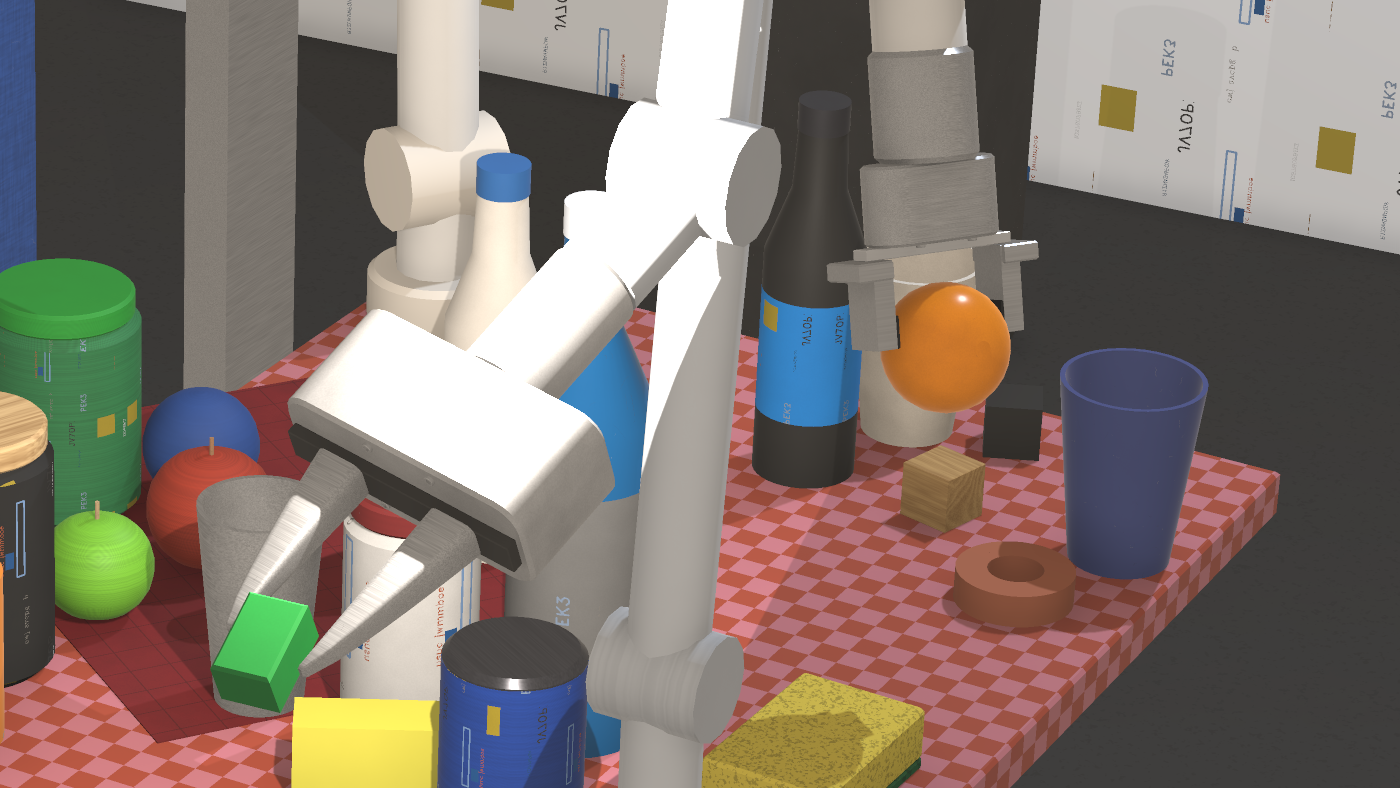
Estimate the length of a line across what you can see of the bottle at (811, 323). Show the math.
Physical span ≈ 23.6 cm
Edges: (802, 487), (824, 91)
Apparent span = √((824 − 802)² + (487 − 91)²) = 397 px
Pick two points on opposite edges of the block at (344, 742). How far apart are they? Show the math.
Physical span ≈ 7.4 cm
Edges: (292, 742), (437, 744)
Apparent span = √((437 − 292)² + (744 − 742)²) = 145 px
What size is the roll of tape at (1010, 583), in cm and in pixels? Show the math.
Physical span ≈ 6.7 cm
Edges: (954, 579), (1074, 588)
Apparent span = √((1074 − 954)² + (588 − 579)²) = 120 px
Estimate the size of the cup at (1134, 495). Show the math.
Physical span ≈ 13.1 cm
Edges: (1134, 349), (1134, 578)
Apparent span = 578 − 349 = 229 px
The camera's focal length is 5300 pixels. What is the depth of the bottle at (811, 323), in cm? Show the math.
Distance = focal length × physical span / apparent span = 5300 × 23.6 / 397 = 315.1 cm
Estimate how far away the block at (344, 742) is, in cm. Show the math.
Distance = focal length × physical span / apparent span = 5300 × 7.4 / 145 = 270.5 cm
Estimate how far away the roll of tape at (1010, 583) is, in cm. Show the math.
Distance = focal length × physical span / apparent span = 5300 × 6.7 / 120 = 295.9 cm
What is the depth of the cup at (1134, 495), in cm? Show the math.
Distance = focal length × physical span / apparent span = 5300 × 13.1 / 229 = 303.2 cm
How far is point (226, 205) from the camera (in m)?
4.203
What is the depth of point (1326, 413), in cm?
481.5
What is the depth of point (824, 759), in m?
2.715
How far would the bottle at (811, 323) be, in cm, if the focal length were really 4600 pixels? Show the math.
Distance = focal length × physical span / apparent span = 4600 × 23.6 / 397 = 273.5 cm
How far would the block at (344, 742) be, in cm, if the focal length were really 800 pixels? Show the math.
Distance = focal length × physical span / apparent span = 800 × 7.4 / 145 = 40.8 cm
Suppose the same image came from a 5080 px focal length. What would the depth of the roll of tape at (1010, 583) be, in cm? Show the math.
Distance = focal length × physical span / apparent span = 5080 × 6.7 / 120 = 283.6 cm
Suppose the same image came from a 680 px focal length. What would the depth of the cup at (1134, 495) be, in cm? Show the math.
Distance = focal length × physical span / apparent span = 680 × 13.1 / 229 = 38.9 cm
